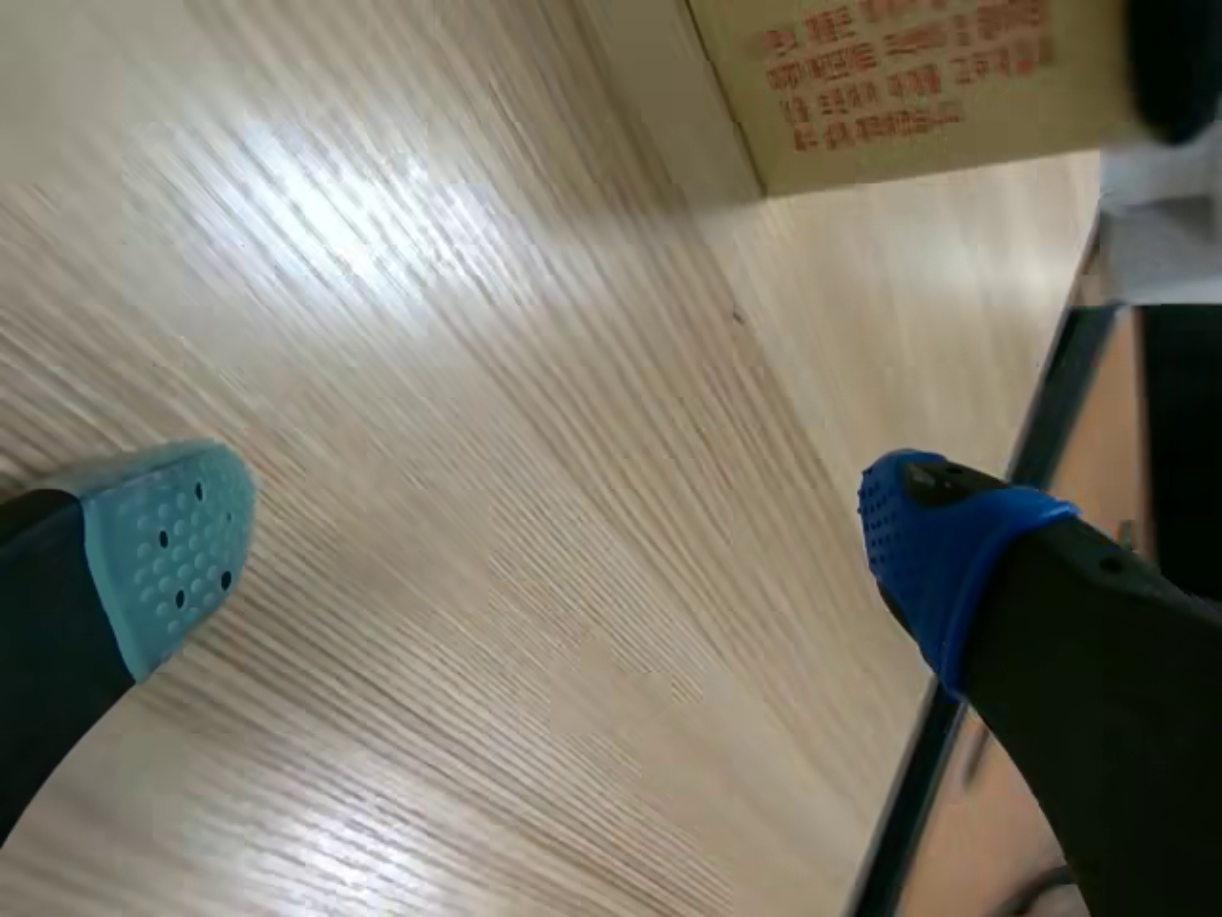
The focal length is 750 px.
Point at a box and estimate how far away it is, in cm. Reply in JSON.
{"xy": [846, 90], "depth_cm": 18.7}
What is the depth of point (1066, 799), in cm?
7.2
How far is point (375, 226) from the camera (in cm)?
15.4
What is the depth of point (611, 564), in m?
0.220
